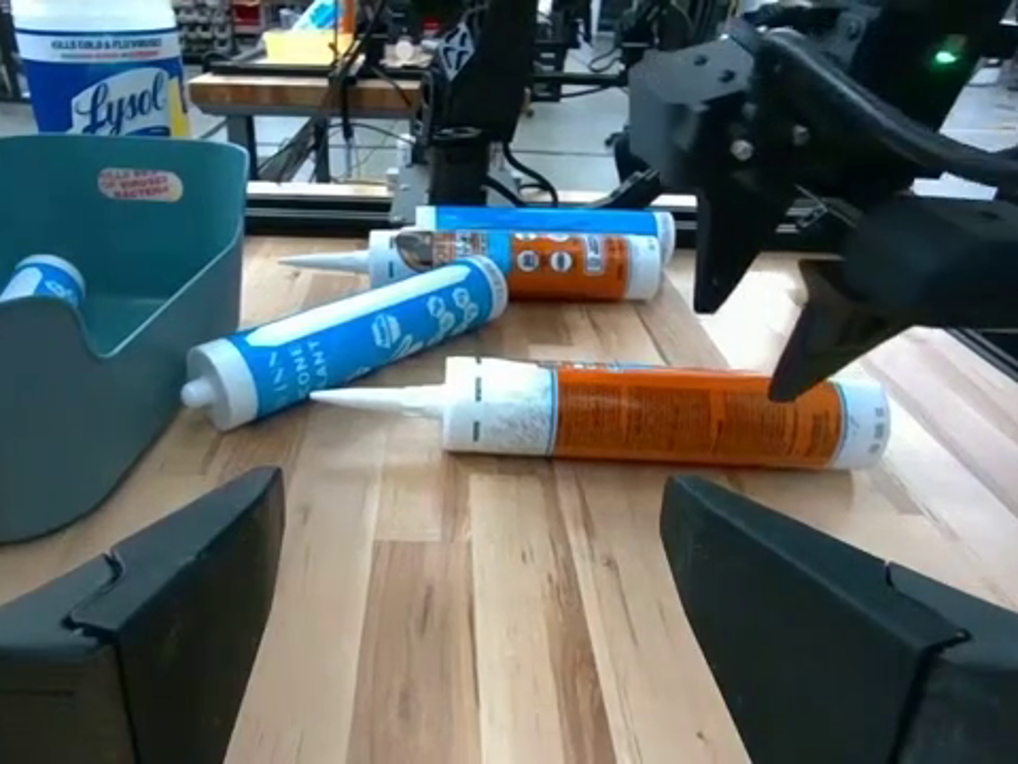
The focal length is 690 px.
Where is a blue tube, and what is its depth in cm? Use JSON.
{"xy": [259, 370], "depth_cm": 36.3}
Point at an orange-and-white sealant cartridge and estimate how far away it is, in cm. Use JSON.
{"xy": [664, 414], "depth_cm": 33.4}
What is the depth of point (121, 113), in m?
0.48
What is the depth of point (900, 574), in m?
0.07
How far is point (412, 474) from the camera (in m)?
0.35
